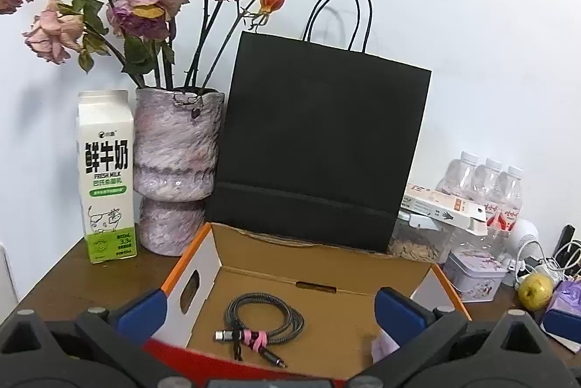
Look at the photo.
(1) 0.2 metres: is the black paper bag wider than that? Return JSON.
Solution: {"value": true}
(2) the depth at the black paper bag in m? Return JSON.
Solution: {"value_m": 0.402}
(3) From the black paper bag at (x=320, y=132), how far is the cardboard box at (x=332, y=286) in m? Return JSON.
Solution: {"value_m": 0.214}
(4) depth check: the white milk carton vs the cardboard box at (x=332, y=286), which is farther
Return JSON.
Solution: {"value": "cardboard box"}
